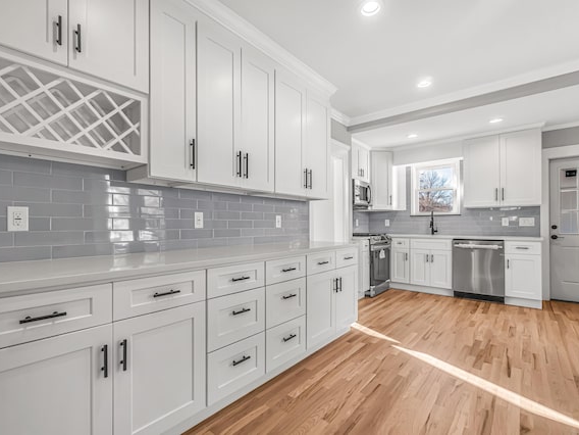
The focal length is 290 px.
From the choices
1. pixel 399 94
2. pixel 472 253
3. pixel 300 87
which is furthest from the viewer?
pixel 472 253

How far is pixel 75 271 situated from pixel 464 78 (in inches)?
151

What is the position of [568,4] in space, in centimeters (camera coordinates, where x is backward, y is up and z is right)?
(-216, 151, 198)

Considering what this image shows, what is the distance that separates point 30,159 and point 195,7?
1.39 m

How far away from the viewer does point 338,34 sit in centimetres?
247

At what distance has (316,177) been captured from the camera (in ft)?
10.2

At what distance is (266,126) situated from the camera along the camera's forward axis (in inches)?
97.9

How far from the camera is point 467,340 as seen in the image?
2.93 m

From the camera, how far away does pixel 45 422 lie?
1.06 metres

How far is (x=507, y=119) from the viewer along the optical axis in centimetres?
401

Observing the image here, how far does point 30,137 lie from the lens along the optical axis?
4.20 ft

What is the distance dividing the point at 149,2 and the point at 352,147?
3.49 meters

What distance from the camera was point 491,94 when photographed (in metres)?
3.38

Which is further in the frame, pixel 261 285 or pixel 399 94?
pixel 399 94

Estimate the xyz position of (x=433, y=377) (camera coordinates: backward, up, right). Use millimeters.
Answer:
(-2230, -1192, 1073)

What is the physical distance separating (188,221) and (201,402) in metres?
1.20

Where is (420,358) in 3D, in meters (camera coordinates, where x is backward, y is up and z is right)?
(-2.52, -1.19, 1.10)

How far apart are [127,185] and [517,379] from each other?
3.08 m

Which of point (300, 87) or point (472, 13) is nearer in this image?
point (472, 13)

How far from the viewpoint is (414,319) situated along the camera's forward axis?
3547 millimetres

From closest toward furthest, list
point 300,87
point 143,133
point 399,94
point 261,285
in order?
point 143,133, point 261,285, point 300,87, point 399,94

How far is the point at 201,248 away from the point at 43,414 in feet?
4.26

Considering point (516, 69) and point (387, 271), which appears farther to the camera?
point (387, 271)
